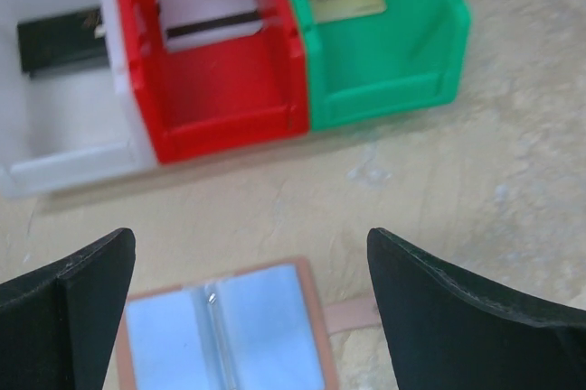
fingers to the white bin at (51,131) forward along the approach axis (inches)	6.9
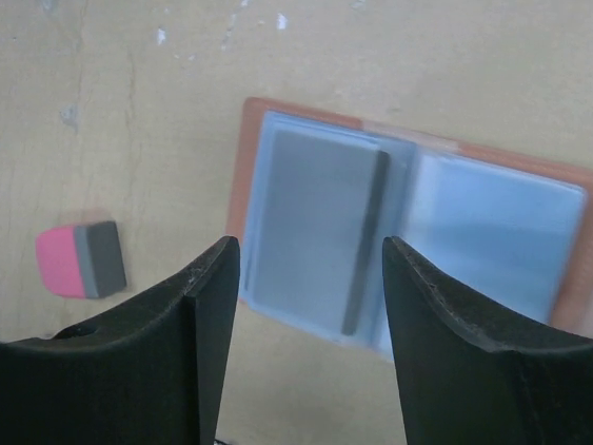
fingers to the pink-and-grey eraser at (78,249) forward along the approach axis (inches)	2.2
